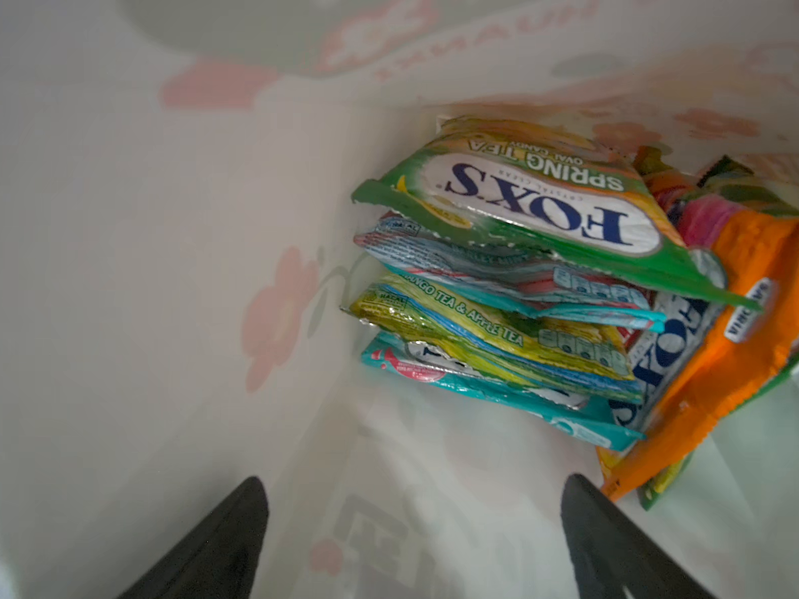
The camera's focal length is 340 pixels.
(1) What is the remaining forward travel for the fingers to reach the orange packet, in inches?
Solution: 2.1 inches
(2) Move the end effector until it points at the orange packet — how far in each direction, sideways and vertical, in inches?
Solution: 5.2 inches right, 1.8 inches up
